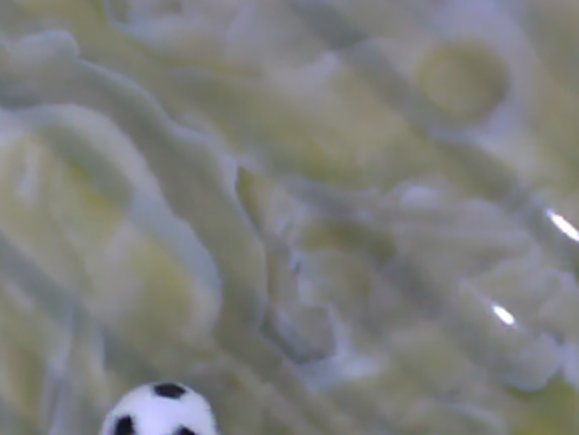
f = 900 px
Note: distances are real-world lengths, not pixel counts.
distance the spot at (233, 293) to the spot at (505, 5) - 11.7 centimetres
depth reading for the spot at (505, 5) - 26.4 centimetres
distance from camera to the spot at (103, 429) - 28.5 centimetres
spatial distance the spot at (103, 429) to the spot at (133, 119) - 9.9 centimetres
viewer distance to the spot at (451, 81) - 26.8 centimetres
